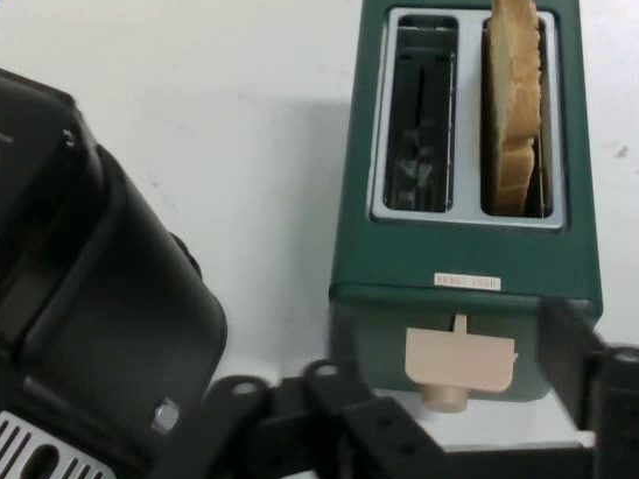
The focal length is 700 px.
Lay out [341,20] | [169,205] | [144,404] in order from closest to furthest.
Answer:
[144,404] → [169,205] → [341,20]

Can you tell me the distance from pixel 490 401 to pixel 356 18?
36.2 cm

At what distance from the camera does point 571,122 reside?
0.37m

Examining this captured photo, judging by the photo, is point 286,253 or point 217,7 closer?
point 286,253

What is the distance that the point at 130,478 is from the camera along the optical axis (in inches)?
16.65

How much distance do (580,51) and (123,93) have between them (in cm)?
37.8

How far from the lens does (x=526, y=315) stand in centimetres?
32.3

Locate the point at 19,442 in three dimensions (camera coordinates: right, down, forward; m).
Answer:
(-0.182, 0.123, 0.433)

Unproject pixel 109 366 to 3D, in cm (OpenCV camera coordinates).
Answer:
(-10.3, 6.2, 34.7)

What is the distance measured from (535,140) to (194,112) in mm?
309

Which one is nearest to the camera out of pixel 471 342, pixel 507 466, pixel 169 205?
pixel 507 466

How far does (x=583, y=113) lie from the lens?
372 millimetres

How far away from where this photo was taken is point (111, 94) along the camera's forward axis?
1.990ft

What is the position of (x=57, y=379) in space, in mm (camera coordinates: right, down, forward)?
(-114, 61, 312)

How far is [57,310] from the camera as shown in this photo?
0.29 metres

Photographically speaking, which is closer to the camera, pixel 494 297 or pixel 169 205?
pixel 494 297

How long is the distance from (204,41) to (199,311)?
0.30m

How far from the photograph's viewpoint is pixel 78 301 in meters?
0.31

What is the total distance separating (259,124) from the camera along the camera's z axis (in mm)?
580

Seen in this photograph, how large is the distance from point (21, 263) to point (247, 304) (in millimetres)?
237

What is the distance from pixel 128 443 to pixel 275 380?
10.3 cm

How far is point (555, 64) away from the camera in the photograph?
38.8 cm

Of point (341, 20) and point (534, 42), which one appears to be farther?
point (341, 20)
